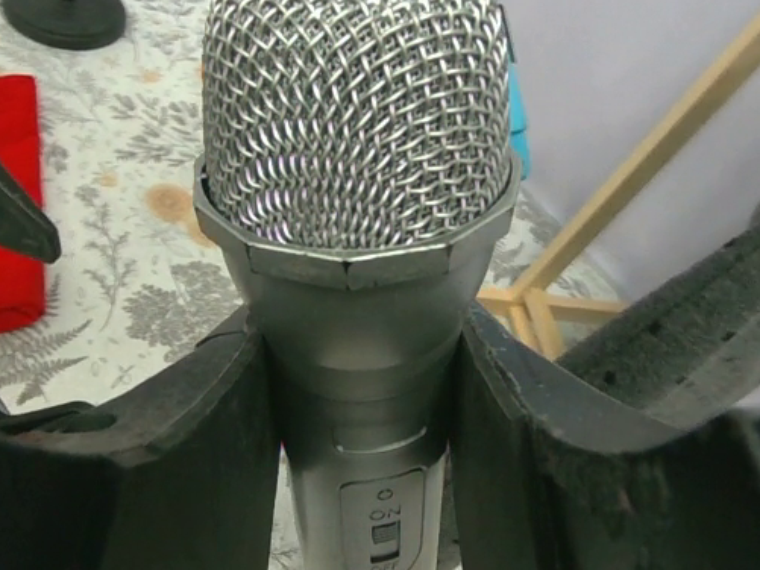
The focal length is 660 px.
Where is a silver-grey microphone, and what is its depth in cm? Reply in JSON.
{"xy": [360, 165], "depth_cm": 8.6}
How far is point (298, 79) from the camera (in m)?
0.084
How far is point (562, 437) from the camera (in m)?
0.062
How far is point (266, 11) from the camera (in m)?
0.084
